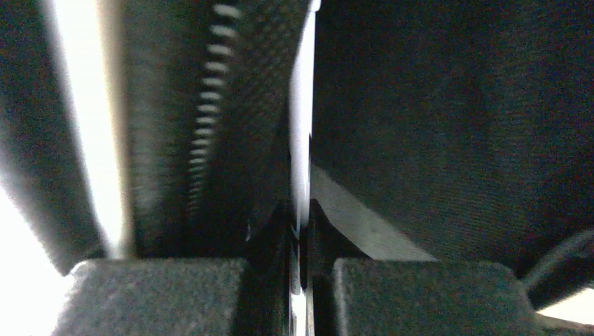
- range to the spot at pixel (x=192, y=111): 6.7 cm.
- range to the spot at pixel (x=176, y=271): 3.4 cm.
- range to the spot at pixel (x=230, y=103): 7.1 cm.
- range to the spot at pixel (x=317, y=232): 9.9 cm.
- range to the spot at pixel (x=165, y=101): 6.2 cm.
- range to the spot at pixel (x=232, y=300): 3.2 cm.
